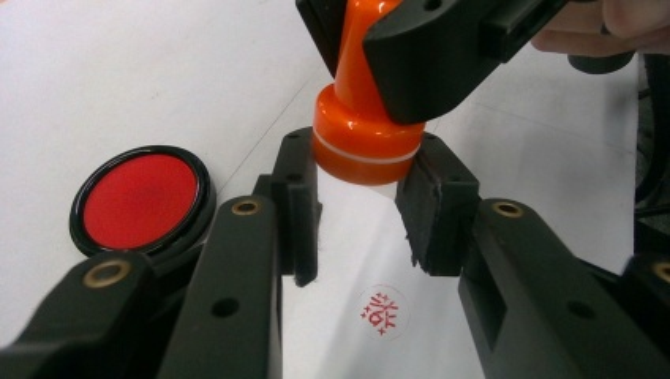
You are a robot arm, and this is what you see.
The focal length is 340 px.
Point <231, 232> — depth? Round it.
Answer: ~0.07 metres
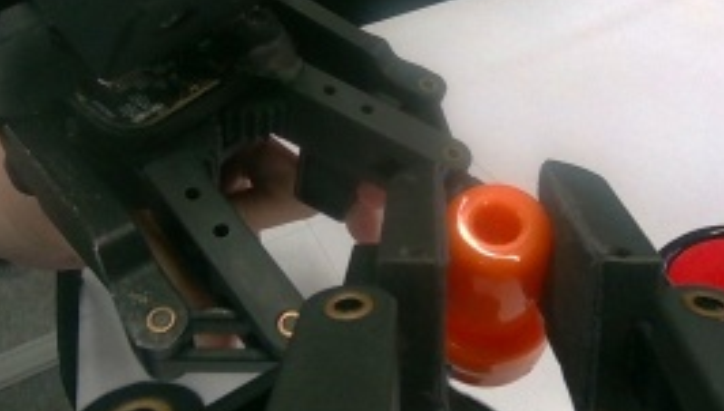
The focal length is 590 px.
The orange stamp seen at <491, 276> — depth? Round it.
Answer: ~0.08 metres
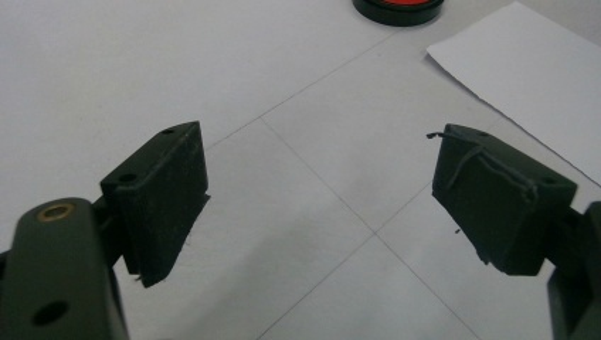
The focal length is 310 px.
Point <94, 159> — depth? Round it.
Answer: ~0.17 metres
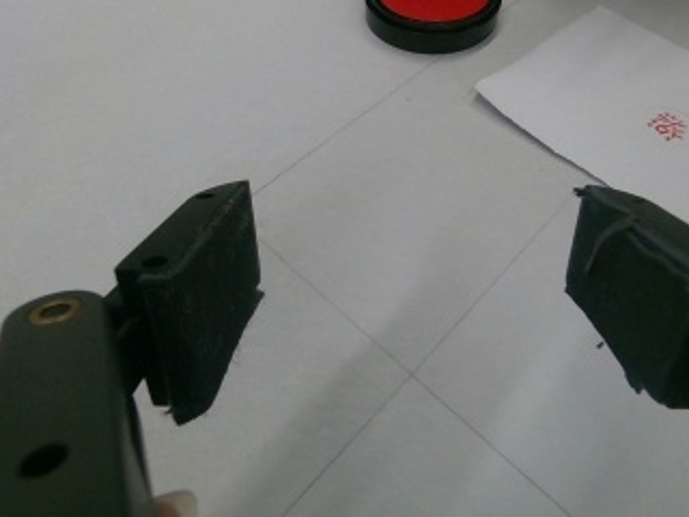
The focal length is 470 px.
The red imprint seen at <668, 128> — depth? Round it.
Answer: ~0.19 metres
